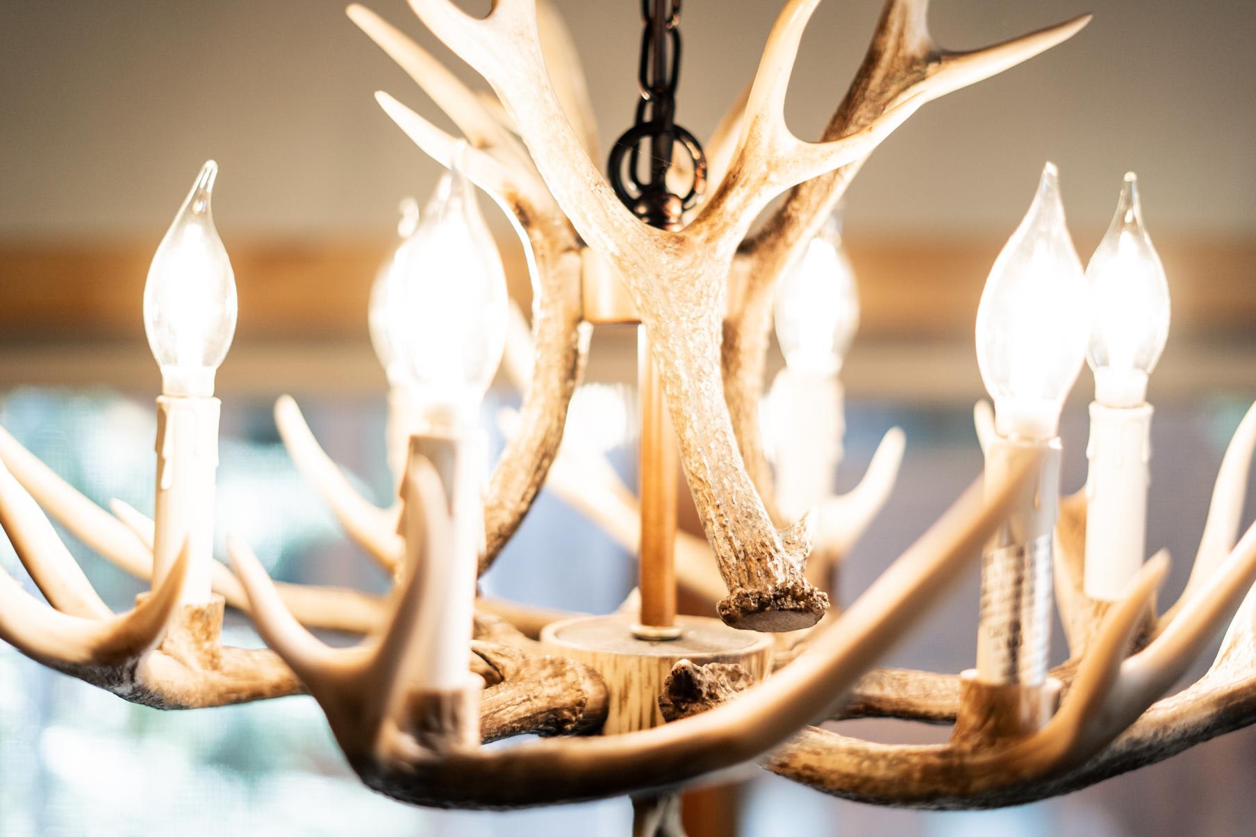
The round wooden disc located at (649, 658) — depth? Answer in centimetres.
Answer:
61.1 centimetres.
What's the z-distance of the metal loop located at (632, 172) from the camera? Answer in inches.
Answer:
27.5 inches.
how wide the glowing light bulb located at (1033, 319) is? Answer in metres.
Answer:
0.035 metres.
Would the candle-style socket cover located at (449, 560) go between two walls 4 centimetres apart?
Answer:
Yes.
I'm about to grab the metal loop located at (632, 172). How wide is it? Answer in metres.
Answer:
0.028 metres.
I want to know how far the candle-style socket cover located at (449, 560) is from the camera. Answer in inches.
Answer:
18.4 inches.
